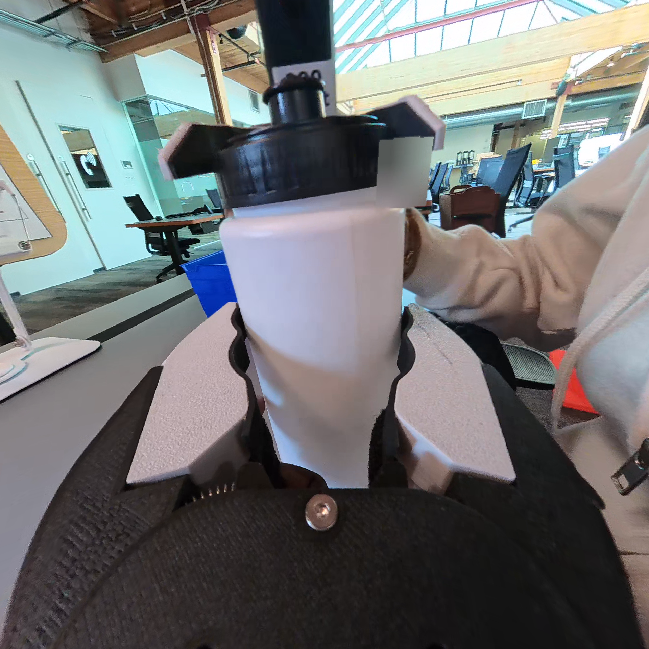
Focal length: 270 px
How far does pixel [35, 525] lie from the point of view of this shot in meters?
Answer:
Looking through the camera, pixel [35, 525] is about 0.19 m away.
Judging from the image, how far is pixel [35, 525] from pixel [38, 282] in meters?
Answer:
The segment joining pixel [35, 525] and pixel [38, 282] has a length of 5.05 m.
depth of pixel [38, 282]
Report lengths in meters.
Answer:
The scene depth at pixel [38, 282] is 3.64 m.
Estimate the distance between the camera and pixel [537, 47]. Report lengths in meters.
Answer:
The depth of pixel [537, 47] is 4.82 m.
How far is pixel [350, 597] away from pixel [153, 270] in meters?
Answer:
The vector from pixel [350, 597] to pixel [153, 270] has a length of 4.83 m.
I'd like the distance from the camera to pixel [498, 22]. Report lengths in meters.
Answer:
Pixel [498, 22] has a depth from the camera of 4.83 m.
